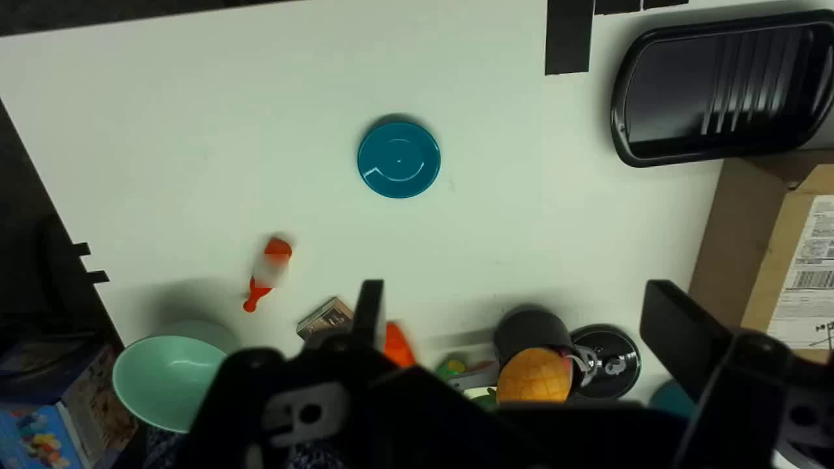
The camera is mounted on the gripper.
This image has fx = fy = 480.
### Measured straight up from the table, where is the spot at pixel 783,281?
Approximately 12.3 cm

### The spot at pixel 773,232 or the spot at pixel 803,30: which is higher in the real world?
The spot at pixel 773,232

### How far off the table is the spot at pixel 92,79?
Approximately 0.0 cm

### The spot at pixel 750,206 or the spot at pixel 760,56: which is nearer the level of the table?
The spot at pixel 760,56

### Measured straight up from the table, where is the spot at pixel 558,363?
Approximately 12.7 cm

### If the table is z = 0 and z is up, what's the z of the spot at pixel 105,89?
Approximately 0.0 cm

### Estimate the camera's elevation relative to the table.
Approximately 55.7 cm

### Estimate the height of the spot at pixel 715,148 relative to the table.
Approximately 3.5 cm

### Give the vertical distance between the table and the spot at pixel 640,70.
Approximately 1.6 cm

